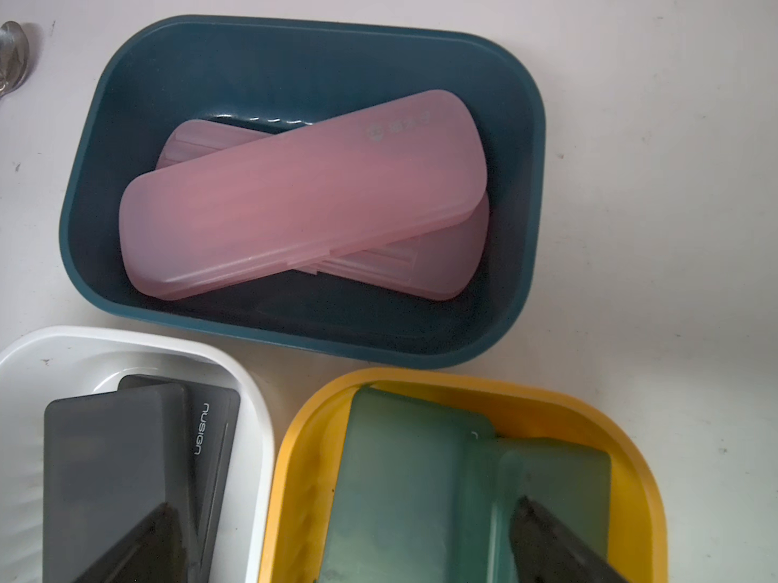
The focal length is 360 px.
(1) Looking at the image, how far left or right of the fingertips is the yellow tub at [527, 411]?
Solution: Something like 3.3 inches right.
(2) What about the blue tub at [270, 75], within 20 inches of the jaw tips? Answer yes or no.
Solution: yes
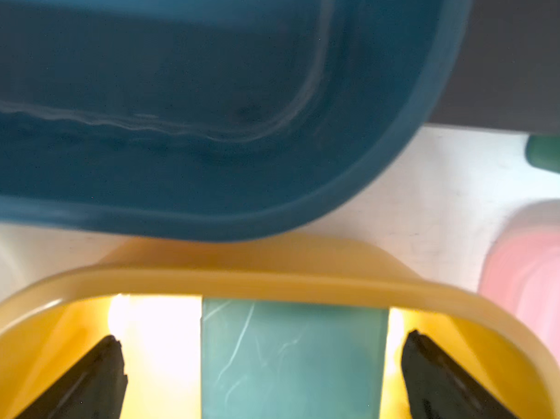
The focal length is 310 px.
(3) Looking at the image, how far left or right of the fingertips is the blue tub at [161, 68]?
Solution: Something like 1.6 inches left.
